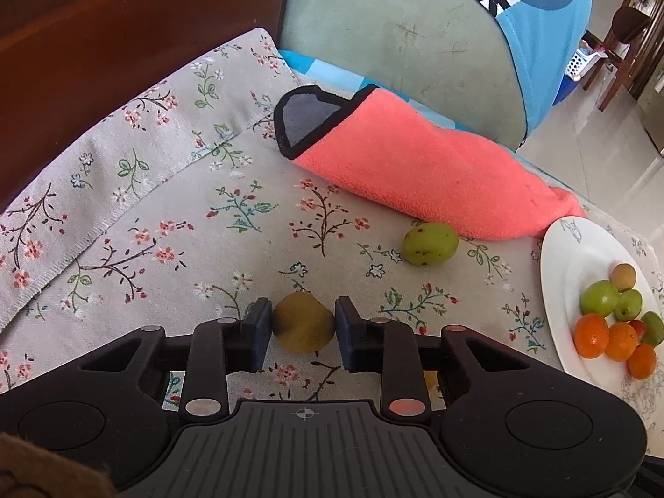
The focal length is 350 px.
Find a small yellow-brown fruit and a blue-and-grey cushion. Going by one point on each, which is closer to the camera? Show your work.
Small yellow-brown fruit: at (302, 327), depth ~ 14.1 cm
Blue-and-grey cushion: at (423, 7), depth ~ 29.0 cm
Depths: 14.1 < 29.0
Closer: small yellow-brown fruit
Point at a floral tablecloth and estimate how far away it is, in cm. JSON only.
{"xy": [157, 226], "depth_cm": 19.4}
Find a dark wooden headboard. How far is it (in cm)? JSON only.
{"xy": [73, 39], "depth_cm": 14.6}
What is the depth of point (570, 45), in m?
0.241
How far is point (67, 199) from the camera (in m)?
0.166
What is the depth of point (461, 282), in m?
0.209
